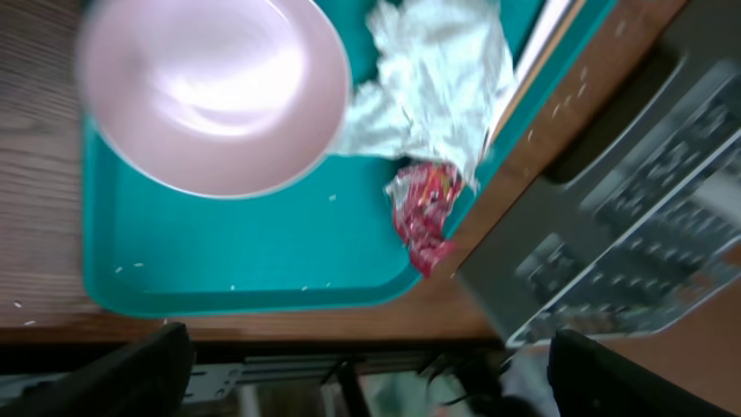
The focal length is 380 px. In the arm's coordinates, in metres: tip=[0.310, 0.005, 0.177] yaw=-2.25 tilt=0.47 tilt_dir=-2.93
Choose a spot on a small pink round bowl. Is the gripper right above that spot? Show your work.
Small pink round bowl: pixel (214, 75)
Where the gripper would land: (258, 71)
Gap right in the picture ≈ -0.024 m
Gap up in the picture ≈ 0.001 m
Picture right, in the arm's axes = (cos(yaw), sin(yaw)) = (cos(-2.25), sin(-2.25)) = (-0.628, -0.778)
Picture up, in the arm's axes = (-sin(yaw), cos(yaw)) = (0.778, -0.628)
Move = gap right · picture right + gap up · picture up = -0.024 · (-0.628, -0.778) + 0.001 · (0.778, -0.628) = (0.016, 0.018) m
Goal = tip + move = (0.310, 0.005) + (0.016, 0.018) = (0.326, 0.023) m
Length of the move = √(0.016² + 0.018²) = 0.024 m
Lined up (within 0.02 m)? 0.024 ≥ 0.02, so no
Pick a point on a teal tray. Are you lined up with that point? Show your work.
Teal tray: pixel (294, 249)
Where the gripper would land: (258, 71)
Gap right in the picture ≈ 0.001 m
Gap up in the picture ≈ -0.162 m
Picture right, in the arm's axes = (cos(yaw), sin(yaw)) = (cos(-2.25), sin(-2.25)) = (-0.628, -0.778)
Picture up, in the arm's axes = (-sin(yaw), cos(yaw)) = (0.778, -0.628)
Move = gap right · picture right + gap up · picture up = 0.001 · (-0.628, -0.778) + (-0.162) · (0.778, -0.628) = (-0.127, 0.101) m
Goal = tip + move = (0.310, 0.005) + (-0.127, 0.101) = (0.183, 0.106) m
Length of the move = √((-0.127)² + 0.101²) = 0.162 m
Lined up (within 0.02 m)? 0.162 ≥ 0.02, so no
